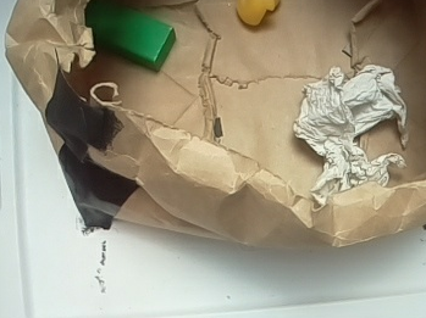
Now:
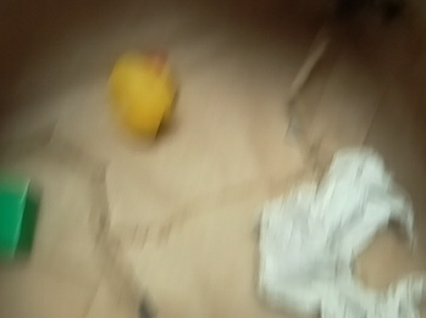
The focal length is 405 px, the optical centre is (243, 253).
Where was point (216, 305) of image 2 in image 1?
[261, 140]
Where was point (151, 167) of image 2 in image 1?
[248, 45]
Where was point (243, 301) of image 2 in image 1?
[279, 143]
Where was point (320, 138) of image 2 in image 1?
[364, 57]
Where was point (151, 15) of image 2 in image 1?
out of view
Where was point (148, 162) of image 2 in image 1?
[247, 41]
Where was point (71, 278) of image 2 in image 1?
[177, 96]
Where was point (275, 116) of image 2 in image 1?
[338, 36]
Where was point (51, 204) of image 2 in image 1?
[180, 48]
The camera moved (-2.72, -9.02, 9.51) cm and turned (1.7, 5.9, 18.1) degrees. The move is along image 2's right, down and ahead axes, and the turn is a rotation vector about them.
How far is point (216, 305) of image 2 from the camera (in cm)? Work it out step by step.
Same point in image 1: (261, 140)
Lens distortion: small
Without the rotation = (261, 140) rotated by (-1.7, -5.9, -18.1) degrees = (186, 159)
Parallax in y = 159 - 305 = -146 px
Pixels from centre = 159 - 253 = -94 px
Depth = (focal length × move down - pixels from centre × move ahead) / parallax = (405 × (-9.02) - (-94) × 9.51) / (-146) = (-3653.1 - (-893.94)) / (-146) = -2759.16 / (-146) = 18.9 cm
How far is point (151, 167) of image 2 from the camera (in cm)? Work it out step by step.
Same point in image 1: (248, 45)
Lens distortion: too large to triangulate
Depth by eye ≈ 19.1 cm
